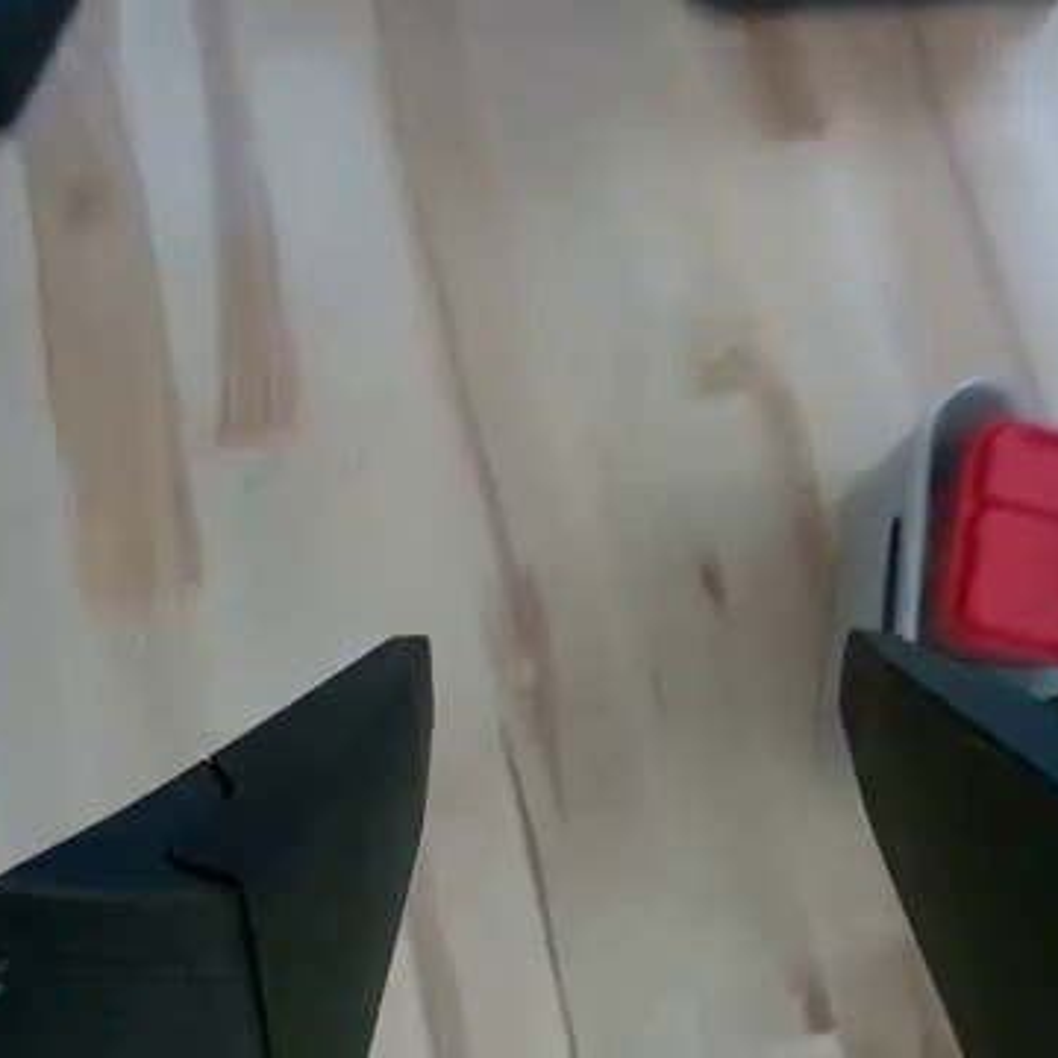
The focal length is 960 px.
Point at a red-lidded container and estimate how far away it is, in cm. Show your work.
Pixel: (1033, 501)
Endpoints: (1016, 661), (1040, 427)
Apparent size = √((1040 - 1016)² + (661 - 427)²) = 235 px
Physical size ≈ 6.6 cm
Depth = focal length · physical size / apparent size = 960 · 6.6 / 235 = 27.0 cm
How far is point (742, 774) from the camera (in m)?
0.331
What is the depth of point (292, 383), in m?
0.344
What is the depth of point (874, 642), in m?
0.102
